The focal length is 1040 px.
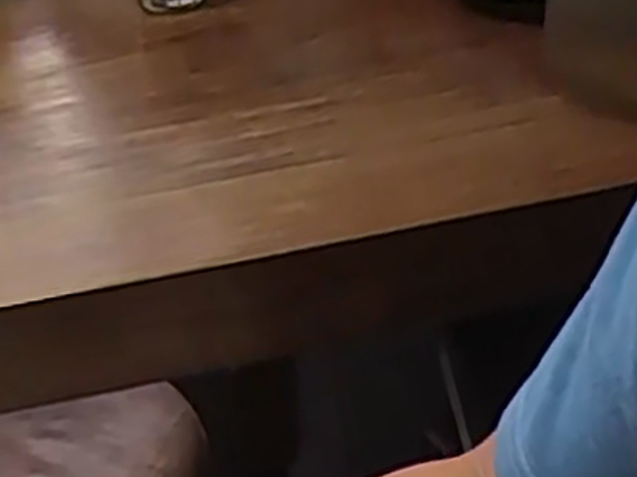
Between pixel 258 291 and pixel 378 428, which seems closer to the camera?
pixel 258 291

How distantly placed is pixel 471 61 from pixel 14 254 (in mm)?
329

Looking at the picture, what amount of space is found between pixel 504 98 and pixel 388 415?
0.740m

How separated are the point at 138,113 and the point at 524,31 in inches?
10.32

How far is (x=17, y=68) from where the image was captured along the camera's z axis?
715 millimetres

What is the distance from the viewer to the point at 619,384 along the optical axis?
1.029 feet

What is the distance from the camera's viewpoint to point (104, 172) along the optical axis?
609mm

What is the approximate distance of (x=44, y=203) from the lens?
1.896 feet

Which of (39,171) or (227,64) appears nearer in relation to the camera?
(39,171)

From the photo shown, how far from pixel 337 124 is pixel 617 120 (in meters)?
0.161

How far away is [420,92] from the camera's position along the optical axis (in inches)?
26.71

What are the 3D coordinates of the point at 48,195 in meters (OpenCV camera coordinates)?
(-0.154, -0.024, 0.585)

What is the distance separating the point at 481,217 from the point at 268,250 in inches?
4.51

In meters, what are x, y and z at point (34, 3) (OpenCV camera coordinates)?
(-0.222, -0.184, 0.807)

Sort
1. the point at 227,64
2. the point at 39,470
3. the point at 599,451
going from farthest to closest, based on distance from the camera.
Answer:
the point at 39,470
the point at 227,64
the point at 599,451

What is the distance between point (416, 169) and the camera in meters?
0.595

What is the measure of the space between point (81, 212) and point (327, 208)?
0.135 metres

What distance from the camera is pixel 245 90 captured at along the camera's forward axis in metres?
0.672

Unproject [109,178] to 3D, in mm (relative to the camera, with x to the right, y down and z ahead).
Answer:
(-123, -35, 604)

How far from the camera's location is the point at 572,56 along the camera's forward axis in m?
0.638

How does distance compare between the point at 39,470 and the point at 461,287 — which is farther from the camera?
the point at 39,470

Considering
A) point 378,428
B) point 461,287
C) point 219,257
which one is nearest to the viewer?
point 219,257

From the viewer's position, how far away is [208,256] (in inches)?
20.91
